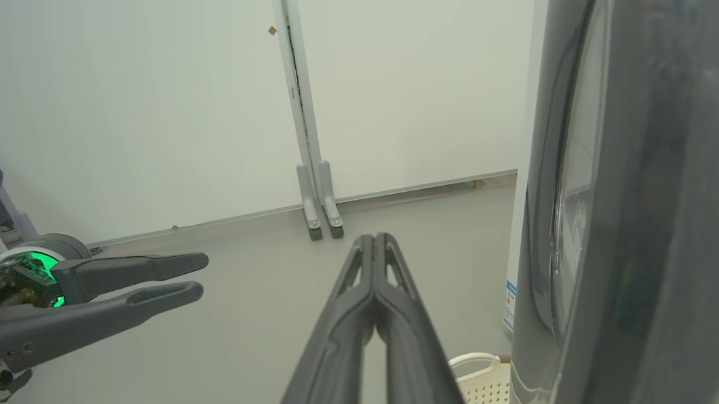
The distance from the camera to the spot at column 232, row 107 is 110.5 centimeters.
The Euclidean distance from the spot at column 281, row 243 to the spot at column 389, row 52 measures 72.1 centimeters.
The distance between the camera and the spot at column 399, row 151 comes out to 124.8 centimeters.
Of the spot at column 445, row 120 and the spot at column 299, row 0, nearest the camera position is the spot at column 299, row 0.
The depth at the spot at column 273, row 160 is 119.8 centimeters.
